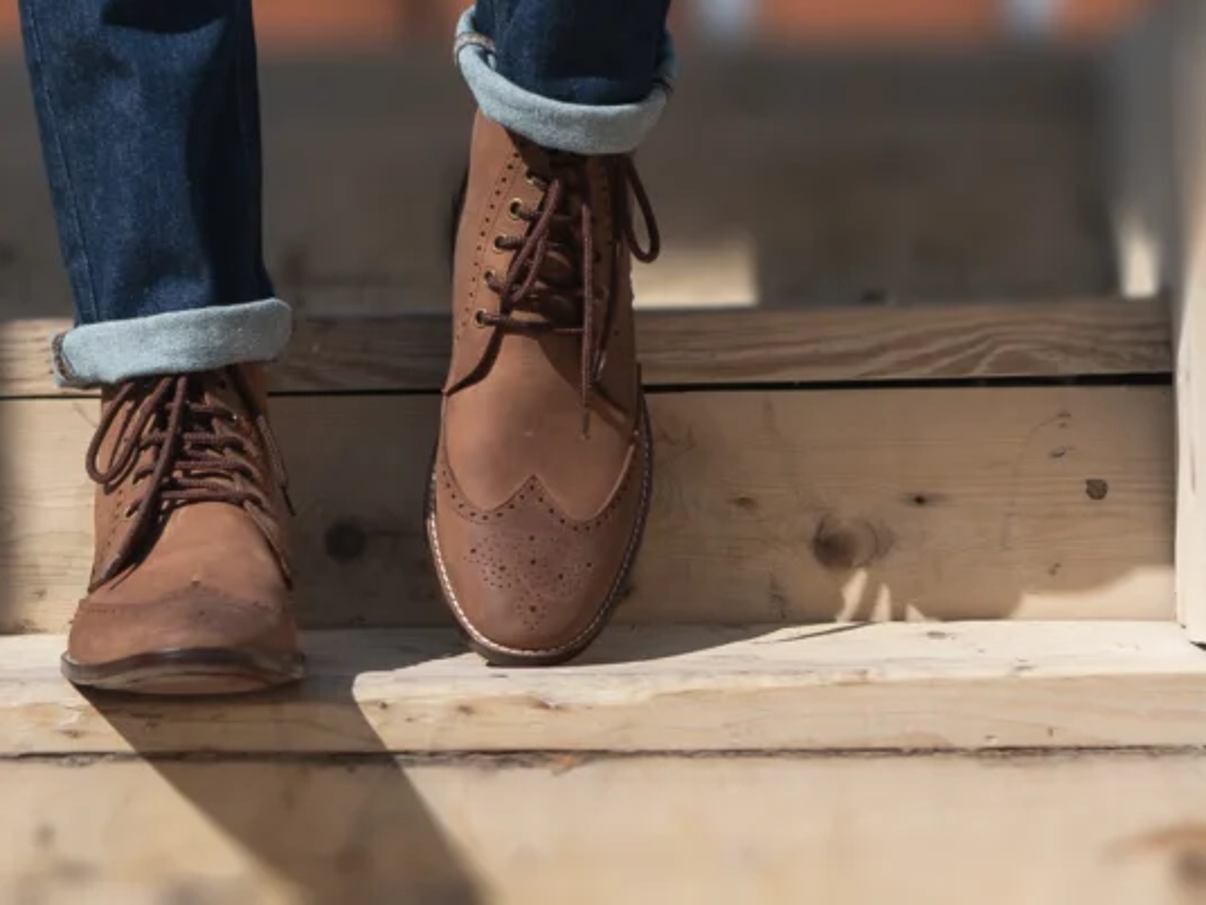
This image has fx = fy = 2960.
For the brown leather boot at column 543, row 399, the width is 10 centimeters.
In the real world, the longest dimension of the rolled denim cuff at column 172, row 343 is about 12 centimeters.
